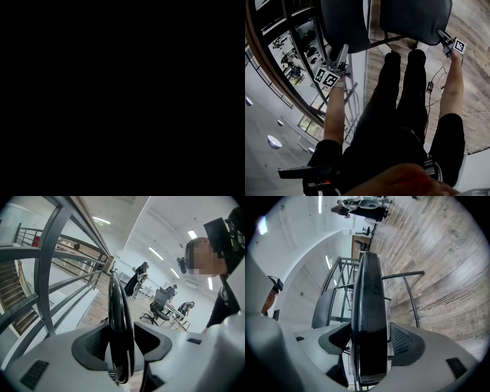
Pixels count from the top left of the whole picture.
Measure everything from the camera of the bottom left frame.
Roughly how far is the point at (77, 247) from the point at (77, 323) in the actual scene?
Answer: approx. 4.59m
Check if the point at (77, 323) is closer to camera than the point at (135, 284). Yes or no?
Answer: yes
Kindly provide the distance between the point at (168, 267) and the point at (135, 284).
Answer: approx. 4.71m
